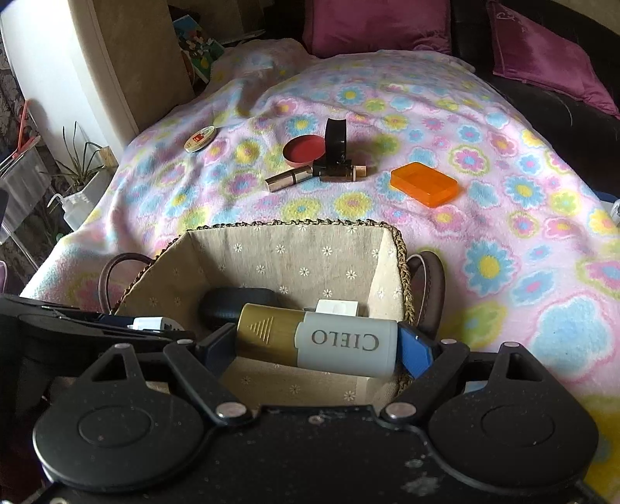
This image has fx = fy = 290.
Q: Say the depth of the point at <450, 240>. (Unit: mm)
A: Somewhere near 288 millimeters.
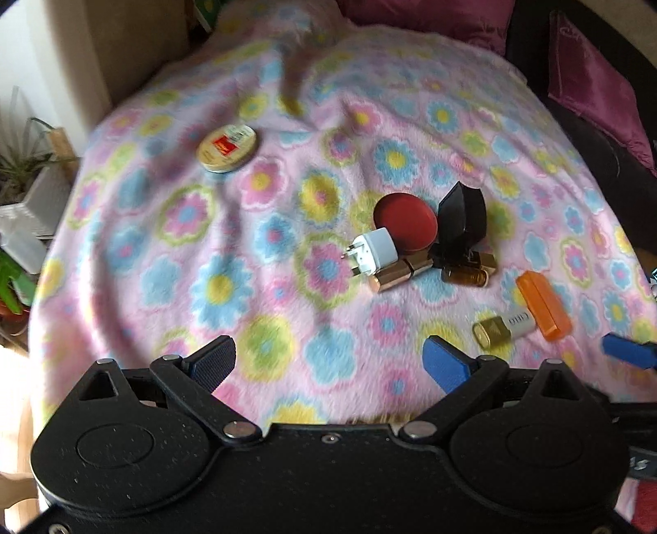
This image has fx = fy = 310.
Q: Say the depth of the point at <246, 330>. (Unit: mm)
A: Somewhere near 256 millimeters.
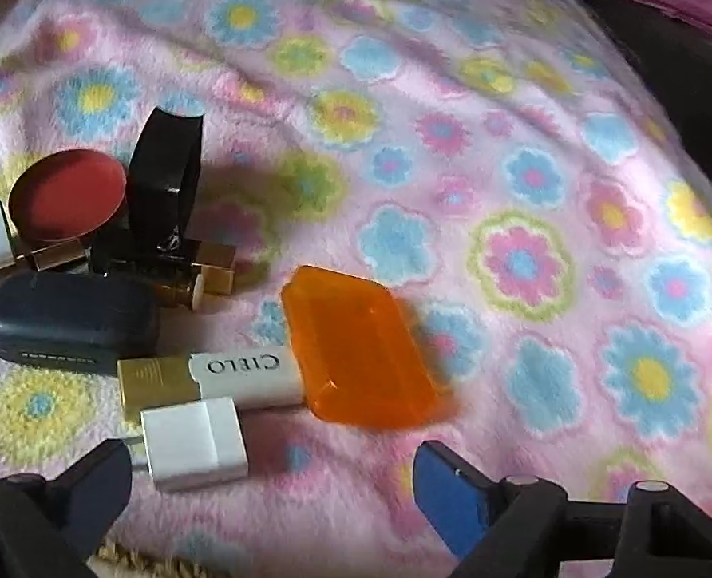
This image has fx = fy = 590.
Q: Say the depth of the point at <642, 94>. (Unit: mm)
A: Somewhere near 572 millimeters.
